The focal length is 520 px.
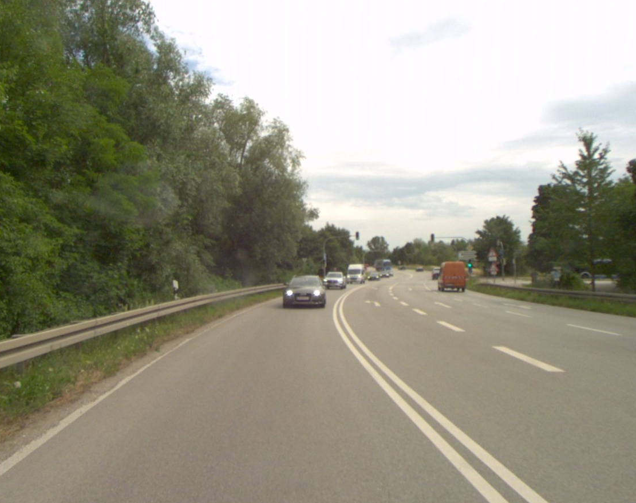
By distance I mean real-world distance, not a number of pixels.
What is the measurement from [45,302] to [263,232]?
29416mm

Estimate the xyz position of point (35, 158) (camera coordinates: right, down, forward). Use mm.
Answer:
(-6251, -2038, 11062)

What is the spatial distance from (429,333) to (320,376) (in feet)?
22.2

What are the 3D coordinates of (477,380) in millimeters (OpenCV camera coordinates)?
(2374, 1969, 8100)

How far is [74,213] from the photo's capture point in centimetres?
1360

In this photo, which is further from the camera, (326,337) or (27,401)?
(326,337)

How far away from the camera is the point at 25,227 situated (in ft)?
33.0

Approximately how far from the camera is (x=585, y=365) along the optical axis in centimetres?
966

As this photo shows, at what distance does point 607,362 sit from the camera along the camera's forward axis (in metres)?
10.2

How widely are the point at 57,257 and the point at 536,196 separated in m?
56.1

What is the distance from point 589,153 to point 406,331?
21874mm

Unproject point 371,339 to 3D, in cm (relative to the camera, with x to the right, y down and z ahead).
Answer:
(127, 221, 1305)

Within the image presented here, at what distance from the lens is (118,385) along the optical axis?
7589mm

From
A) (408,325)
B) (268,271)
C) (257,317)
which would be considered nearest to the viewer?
(408,325)

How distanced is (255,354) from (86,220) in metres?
6.27

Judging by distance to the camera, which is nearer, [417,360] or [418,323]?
[417,360]

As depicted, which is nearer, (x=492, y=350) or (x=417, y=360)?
(x=417, y=360)

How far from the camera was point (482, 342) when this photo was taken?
42.1 feet

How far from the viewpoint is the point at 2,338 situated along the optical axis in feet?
28.8

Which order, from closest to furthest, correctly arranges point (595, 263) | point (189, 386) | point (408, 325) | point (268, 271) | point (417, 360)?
point (189, 386) → point (417, 360) → point (408, 325) → point (595, 263) → point (268, 271)

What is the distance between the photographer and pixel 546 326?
56.1 ft

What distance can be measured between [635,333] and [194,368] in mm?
12833

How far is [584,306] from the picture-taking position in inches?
964
